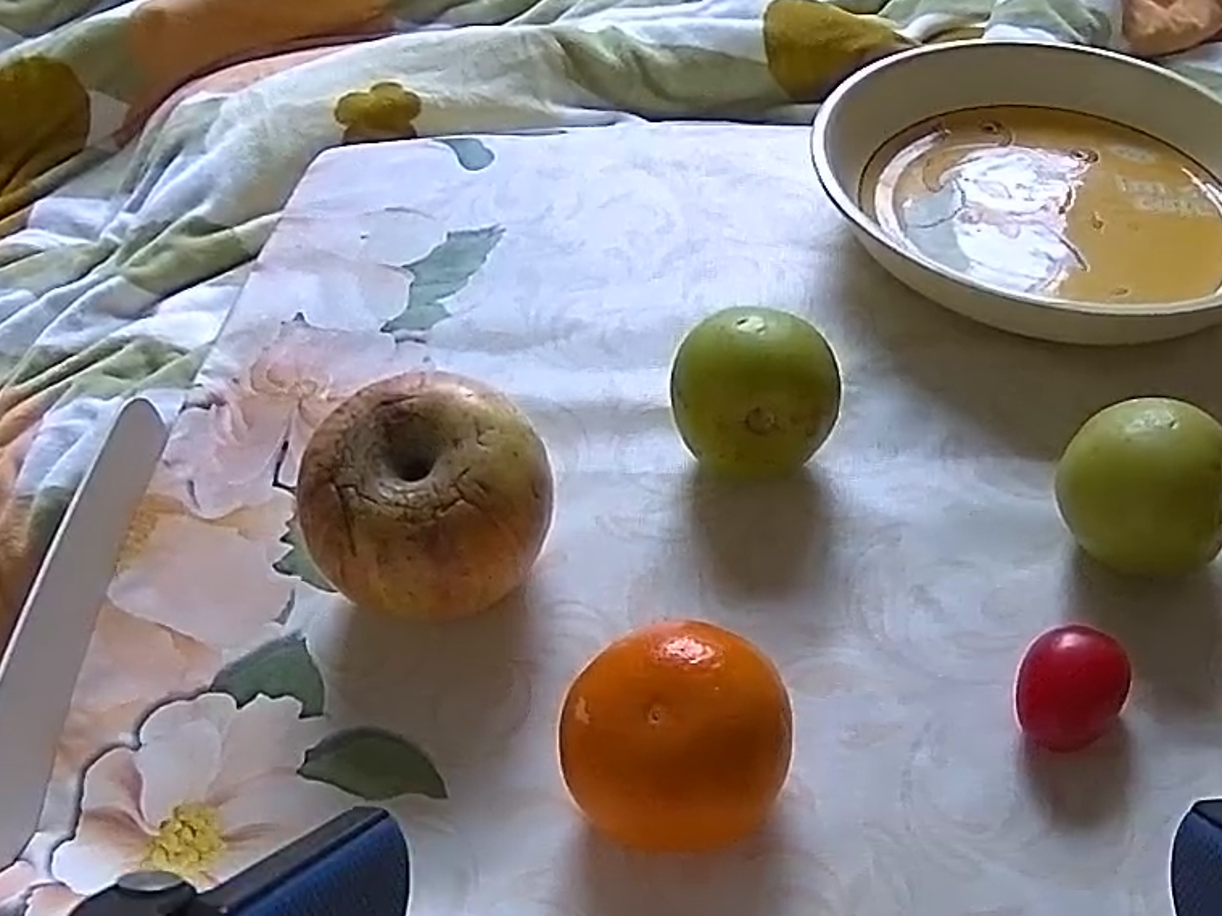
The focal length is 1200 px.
In reality, the large orange @ (678,723) is 0.054m wide.
Of the large orange @ (678,723) and the bowl @ (892,99), the one sitting further away is the bowl.
The Euclidean distance from the large orange @ (678,723) to the bowl @ (892,99) measures 0.317m.
